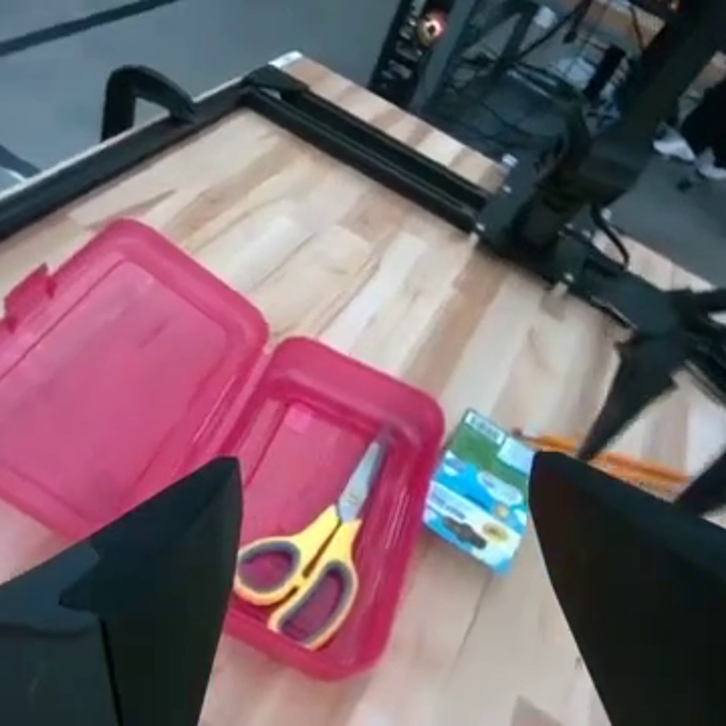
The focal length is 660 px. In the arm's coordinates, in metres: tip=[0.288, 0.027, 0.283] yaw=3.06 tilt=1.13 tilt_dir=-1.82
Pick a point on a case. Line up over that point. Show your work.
Case: at (176, 424)
Going straight down, the gripper lands: below the picture
Error right in the picture ≈ -0.023 m
Error up in the picture ≈ 0.207 m
Picture right, in the arm's axes = (cos(yaw), sin(yaw)) = (cos(3.06), sin(3.06)) = (-0.997, 0.082)
Picture up, in the arm's axes = (-sin(yaw), cos(yaw)) = (-0.082, -0.997)
Move = error right × picture right + error up × picture up = -0.023 × (-0.997, 0.082) + 0.207 × (-0.082, -0.997) = (0.006, -0.208) m
New position = tip + move = (0.288, 0.027) + (0.006, -0.208) = (0.294, -0.181) m
Distance to move = √(0.006² + (-0.208)²) = 0.208 m
Already lined up (within 0.02 m)? 0.208 ≥ 0.02, so no
